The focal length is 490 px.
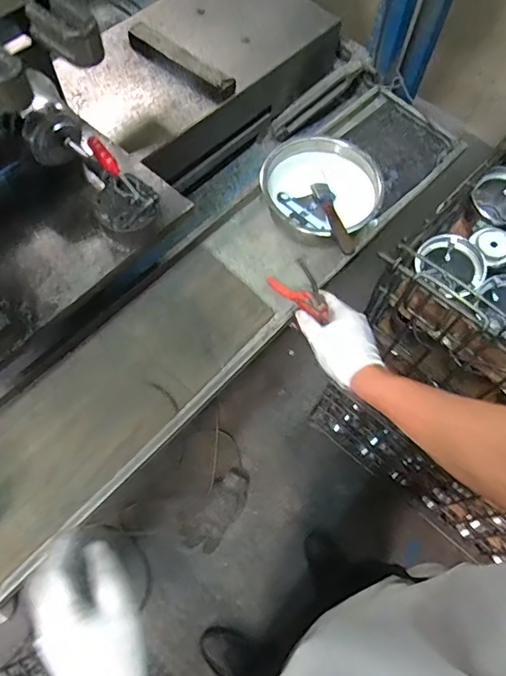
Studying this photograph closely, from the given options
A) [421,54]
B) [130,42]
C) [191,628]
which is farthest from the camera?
[191,628]

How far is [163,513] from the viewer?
128.1 centimetres

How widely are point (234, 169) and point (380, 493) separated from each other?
884 millimetres

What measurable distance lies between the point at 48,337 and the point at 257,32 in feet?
1.833

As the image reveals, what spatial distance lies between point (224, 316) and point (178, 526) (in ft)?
2.707

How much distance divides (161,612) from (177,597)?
49mm

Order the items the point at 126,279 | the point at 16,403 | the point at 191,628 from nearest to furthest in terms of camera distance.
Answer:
the point at 16,403 → the point at 126,279 → the point at 191,628

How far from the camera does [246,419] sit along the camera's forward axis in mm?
1401

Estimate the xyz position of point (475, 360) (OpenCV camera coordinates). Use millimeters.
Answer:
(320, 33, 705)

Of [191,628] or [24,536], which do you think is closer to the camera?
[24,536]

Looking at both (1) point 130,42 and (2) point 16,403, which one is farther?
(1) point 130,42

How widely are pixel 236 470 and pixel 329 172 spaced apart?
89.5 cm

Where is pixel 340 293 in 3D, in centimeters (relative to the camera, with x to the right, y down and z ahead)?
(14.0, -7.1, 78.6)

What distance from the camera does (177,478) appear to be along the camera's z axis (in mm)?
1298

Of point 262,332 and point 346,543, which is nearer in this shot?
point 262,332

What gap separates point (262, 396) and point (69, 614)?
3.425 ft

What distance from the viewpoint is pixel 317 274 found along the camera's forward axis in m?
0.731

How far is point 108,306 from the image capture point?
2.188 feet

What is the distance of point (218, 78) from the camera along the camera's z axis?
0.712 metres

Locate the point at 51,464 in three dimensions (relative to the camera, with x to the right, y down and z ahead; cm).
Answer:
(-23.7, 14.9, 57.9)

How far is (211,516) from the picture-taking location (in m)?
1.299

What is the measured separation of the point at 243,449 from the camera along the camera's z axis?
1.378 m

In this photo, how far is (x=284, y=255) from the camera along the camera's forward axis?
0.721 metres
